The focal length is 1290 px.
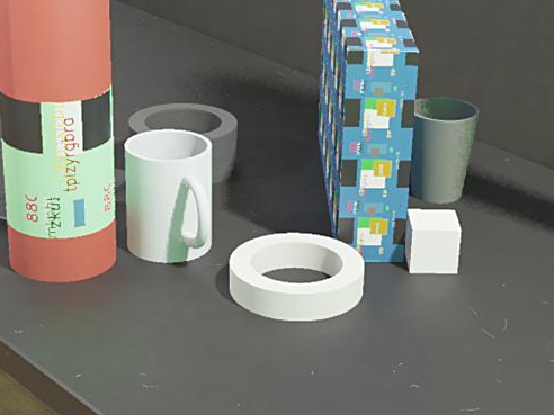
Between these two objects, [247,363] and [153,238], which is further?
[153,238]

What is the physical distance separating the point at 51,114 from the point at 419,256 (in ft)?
1.072

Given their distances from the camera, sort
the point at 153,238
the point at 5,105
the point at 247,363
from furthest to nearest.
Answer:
the point at 153,238 > the point at 5,105 > the point at 247,363

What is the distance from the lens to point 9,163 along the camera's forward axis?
3.422ft

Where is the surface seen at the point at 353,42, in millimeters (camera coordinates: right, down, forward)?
(62, -135, 1053)

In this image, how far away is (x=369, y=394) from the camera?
92.3 cm

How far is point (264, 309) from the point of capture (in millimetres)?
1022

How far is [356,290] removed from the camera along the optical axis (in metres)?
1.038

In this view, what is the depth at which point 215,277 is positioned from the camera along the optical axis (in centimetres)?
108.3

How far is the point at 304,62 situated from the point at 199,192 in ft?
2.859

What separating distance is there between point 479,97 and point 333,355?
2.493 ft

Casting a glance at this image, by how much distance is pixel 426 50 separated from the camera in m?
1.704

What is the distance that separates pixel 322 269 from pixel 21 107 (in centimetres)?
28.1

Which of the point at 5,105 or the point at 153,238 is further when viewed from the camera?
the point at 153,238

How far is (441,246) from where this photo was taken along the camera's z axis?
3.573ft

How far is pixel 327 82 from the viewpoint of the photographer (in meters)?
1.263

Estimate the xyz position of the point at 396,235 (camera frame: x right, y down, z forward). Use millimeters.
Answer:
(103, 24, 1104)
